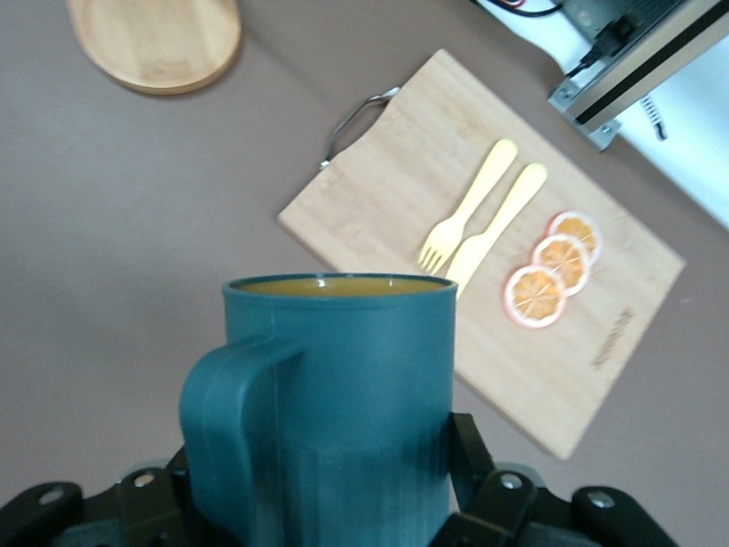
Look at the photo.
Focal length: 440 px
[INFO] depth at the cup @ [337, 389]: 110 millimeters
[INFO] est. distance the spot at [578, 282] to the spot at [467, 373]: 138 millimeters
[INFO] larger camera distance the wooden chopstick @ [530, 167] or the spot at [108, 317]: not in frame
